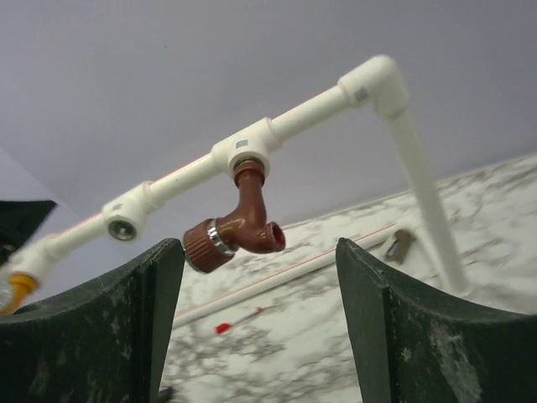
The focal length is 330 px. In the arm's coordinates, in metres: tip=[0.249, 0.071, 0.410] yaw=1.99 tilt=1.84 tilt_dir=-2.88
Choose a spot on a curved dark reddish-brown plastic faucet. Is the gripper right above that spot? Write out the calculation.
Curved dark reddish-brown plastic faucet: pixel (211, 243)
Spot straight below the gripper: below the picture
Error right in the picture ≈ -0.057 m
Error up in the picture ≈ 0.068 m
Picture right, in the arm's axes = (cos(yaw), sin(yaw)) = (cos(1.99), sin(1.99)) = (-0.407, 0.913)
Picture up, in the arm's axes = (-sin(yaw), cos(yaw)) = (-0.913, -0.407)
Move = error right × picture right + error up × picture up = -0.057 × (-0.407, 0.913) + 0.068 × (-0.913, -0.407) = (-0.039, -0.080) m
Target = tip + move = (0.249, 0.071) + (-0.039, -0.080) = (0.210, -0.009) m
Length of the move = √((-0.039)² + (-0.080)²) = 0.089 m
Lined up (within 0.02 m)? 0.089 ≥ 0.02, so no
